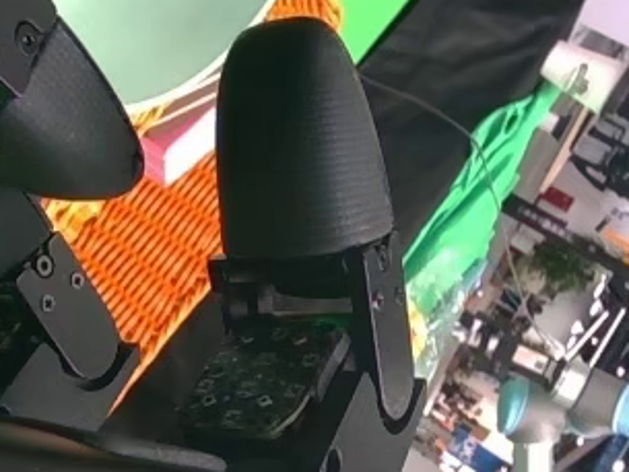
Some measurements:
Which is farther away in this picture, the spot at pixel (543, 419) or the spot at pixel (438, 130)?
The spot at pixel (543, 419).
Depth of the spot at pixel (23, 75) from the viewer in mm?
84 mm.
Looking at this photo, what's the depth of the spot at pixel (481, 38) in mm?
1145 mm.
